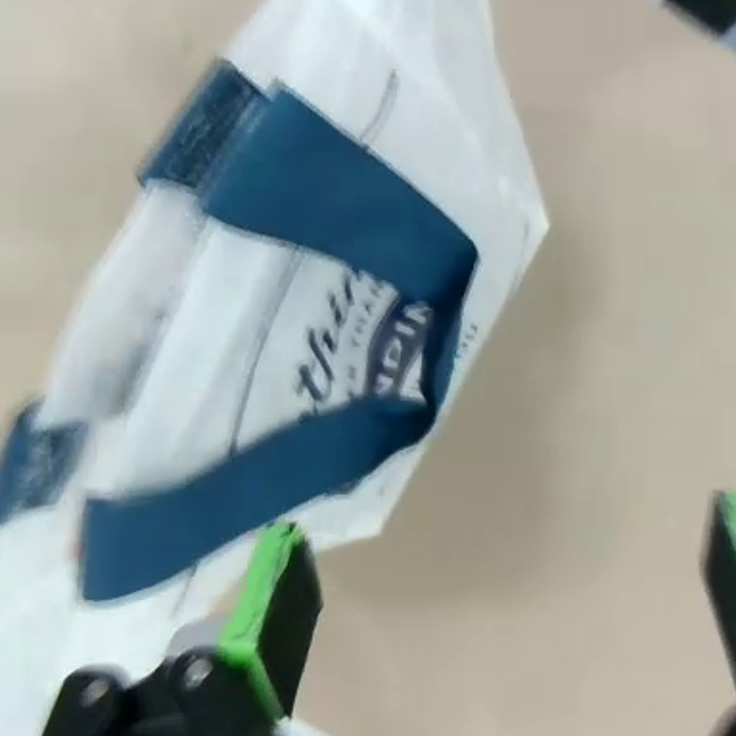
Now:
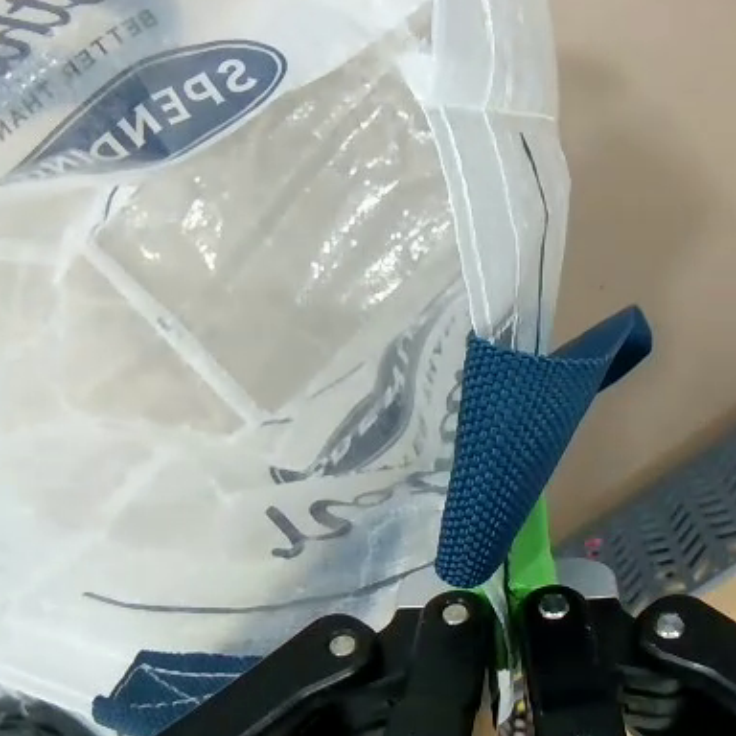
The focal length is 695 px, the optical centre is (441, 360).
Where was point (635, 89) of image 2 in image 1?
[578, 168]
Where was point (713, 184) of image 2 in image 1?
[664, 224]
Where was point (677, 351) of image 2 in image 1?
[677, 365]
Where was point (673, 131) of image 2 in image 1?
[619, 192]
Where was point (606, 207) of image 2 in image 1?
[586, 271]
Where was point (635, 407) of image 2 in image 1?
[658, 420]
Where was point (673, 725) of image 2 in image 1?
on the gripper
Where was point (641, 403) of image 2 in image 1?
[661, 416]
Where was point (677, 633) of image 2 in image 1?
on the gripper
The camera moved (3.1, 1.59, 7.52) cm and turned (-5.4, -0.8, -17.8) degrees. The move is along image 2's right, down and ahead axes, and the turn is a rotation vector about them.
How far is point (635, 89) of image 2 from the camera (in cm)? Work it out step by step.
In image 1: (578, 168)
Lens distortion: too large to triangulate
Depth by eye: about 34.9 cm
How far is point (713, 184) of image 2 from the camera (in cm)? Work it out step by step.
In image 1: (664, 224)
Lens distortion: too large to triangulate
Depth by eye: about 35.7 cm
